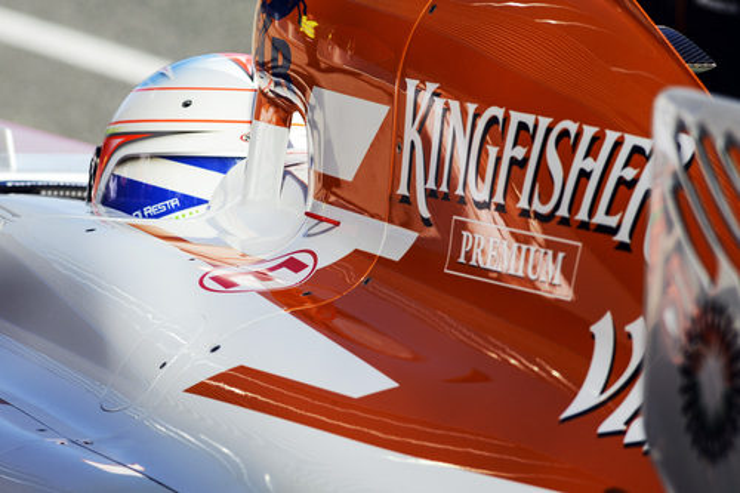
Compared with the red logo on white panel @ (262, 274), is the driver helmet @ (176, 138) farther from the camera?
Yes

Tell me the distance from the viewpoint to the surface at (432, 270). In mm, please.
Roughly 1775 mm from the viewpoint.

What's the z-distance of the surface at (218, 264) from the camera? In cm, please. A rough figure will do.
Estimated at 200 cm.

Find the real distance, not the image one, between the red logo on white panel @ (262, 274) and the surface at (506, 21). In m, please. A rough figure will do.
Estimated: 0.47 m.

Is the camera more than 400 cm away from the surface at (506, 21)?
No

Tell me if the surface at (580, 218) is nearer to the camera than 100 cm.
No

